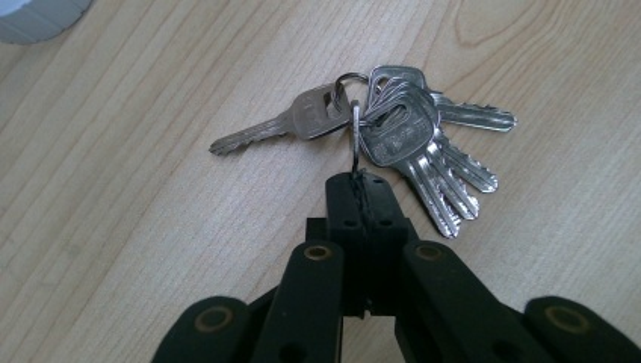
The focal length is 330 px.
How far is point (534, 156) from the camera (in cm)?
11.3
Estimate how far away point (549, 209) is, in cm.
11.2
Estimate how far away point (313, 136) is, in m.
0.114
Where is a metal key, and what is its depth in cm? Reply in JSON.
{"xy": [310, 118], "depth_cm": 11.4}
